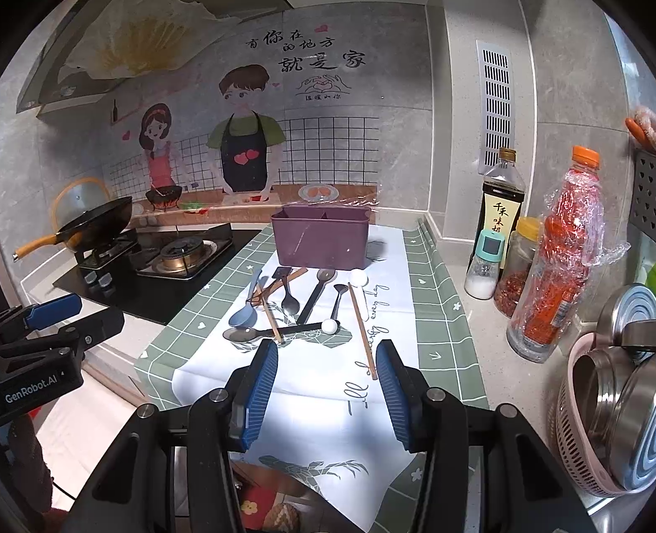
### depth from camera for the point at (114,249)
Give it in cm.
around 65.6 cm

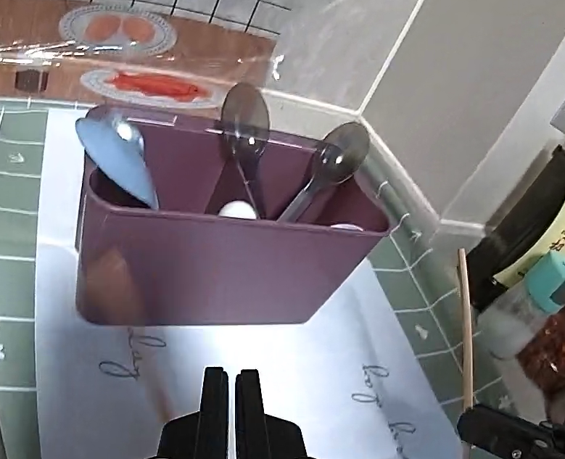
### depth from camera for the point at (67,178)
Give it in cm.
around 34.4 cm

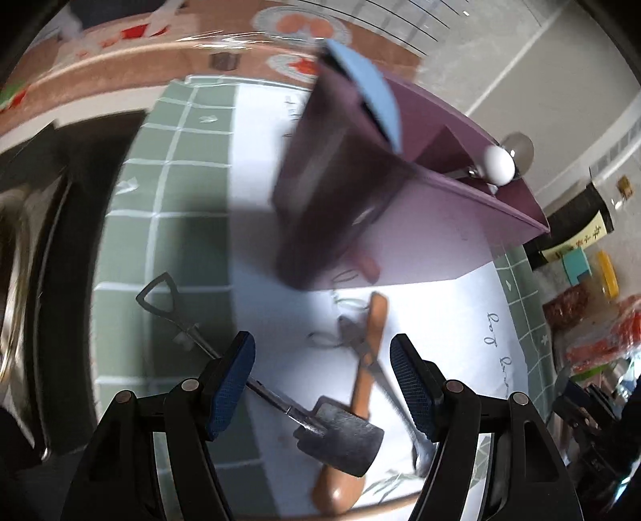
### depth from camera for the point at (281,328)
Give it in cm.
around 13.4 cm

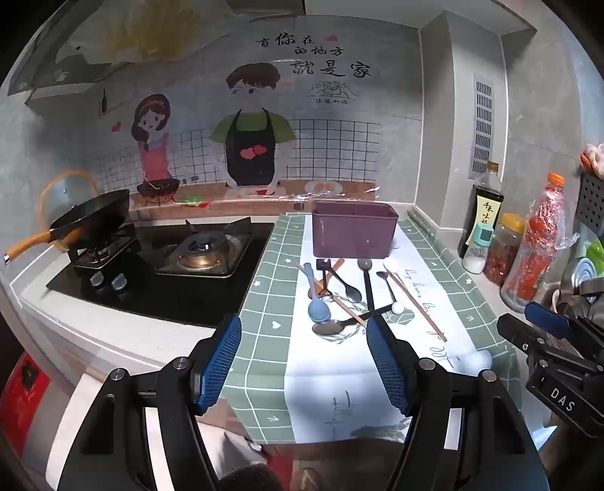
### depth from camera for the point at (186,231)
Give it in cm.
around 66.4 cm

